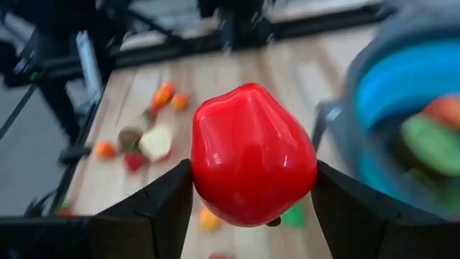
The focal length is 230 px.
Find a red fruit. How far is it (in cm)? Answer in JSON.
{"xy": [254, 158], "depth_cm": 8.3}
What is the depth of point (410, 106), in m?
0.207
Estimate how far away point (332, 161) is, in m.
0.367
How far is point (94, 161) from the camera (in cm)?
42.7
